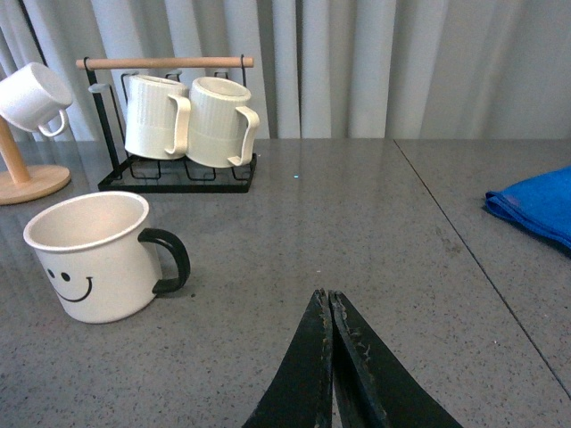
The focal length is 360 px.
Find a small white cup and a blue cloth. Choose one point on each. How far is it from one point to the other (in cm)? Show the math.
Small white cup: pixel (223, 127), depth ≈ 44.7 cm
Blue cloth: pixel (536, 202), depth ≈ 43.3 cm
Gap in the image plane ≈ 39.9 cm
Depth gap = 44.7 − 43.3 = 1.4 cm
Total distance = √(gap in the image plane² + depth gap²) = √(39.9² + 1.4²) = 39.9 cm
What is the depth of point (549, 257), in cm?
37.9
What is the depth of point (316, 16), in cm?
61.8
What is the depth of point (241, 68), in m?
0.506
